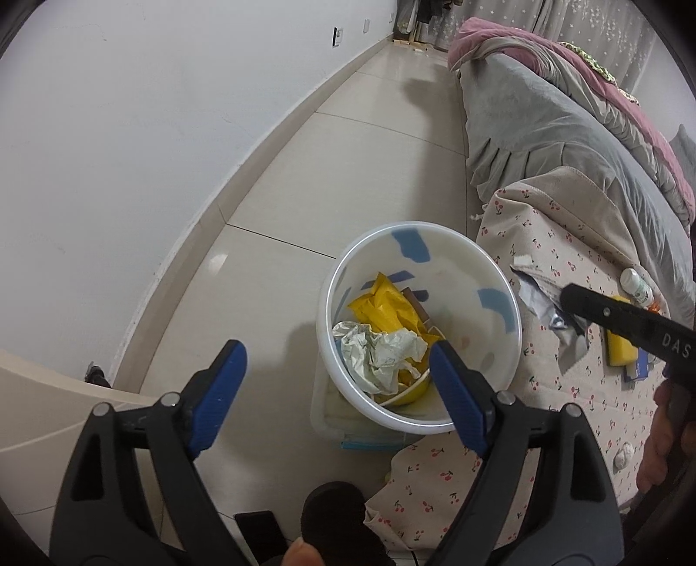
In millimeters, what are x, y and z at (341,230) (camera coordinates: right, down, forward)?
(10, -103, 610)

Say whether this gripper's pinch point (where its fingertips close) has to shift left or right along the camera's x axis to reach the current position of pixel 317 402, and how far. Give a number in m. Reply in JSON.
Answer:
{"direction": "left", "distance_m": 0.027}

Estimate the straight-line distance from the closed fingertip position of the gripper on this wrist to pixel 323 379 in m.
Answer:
0.240

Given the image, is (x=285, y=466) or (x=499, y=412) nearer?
(x=499, y=412)

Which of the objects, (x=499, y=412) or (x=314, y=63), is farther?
(x=314, y=63)

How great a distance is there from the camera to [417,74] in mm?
1201

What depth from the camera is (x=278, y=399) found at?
1.432 feet

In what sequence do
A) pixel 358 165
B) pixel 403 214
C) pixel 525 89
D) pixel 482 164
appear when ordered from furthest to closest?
pixel 358 165 > pixel 403 214 > pixel 482 164 > pixel 525 89

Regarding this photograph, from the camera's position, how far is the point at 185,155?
38.5cm

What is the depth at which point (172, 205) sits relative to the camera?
1.336ft

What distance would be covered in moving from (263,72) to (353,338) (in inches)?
23.92

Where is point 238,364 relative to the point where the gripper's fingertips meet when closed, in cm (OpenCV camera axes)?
(-4.0, 0.1, -3.1)

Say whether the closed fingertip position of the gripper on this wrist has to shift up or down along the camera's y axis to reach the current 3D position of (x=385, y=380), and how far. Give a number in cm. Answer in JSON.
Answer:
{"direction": "down", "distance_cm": 7.3}

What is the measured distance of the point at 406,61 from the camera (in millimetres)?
1328

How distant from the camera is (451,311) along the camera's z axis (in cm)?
30.1

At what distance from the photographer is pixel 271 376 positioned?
45.4 centimetres

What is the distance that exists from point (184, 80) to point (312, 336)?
20.24 inches

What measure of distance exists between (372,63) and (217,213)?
1.381 metres

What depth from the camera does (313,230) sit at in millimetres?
603

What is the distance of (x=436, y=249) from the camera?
259mm

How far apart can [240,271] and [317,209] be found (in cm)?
23.6

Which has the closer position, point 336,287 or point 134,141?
point 336,287

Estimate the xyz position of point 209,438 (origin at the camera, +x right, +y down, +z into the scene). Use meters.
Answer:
(-0.040, 0.052, 0.067)

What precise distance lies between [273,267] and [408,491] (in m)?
0.472

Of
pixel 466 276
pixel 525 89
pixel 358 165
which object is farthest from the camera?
pixel 358 165

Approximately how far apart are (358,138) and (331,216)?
350 mm

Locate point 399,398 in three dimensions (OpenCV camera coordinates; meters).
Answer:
(0.068, 0.133, 0.263)
